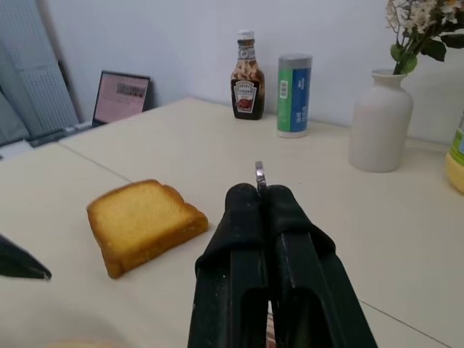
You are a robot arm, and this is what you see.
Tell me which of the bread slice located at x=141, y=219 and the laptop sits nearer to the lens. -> bread slice
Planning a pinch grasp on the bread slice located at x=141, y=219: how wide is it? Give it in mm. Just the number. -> 104
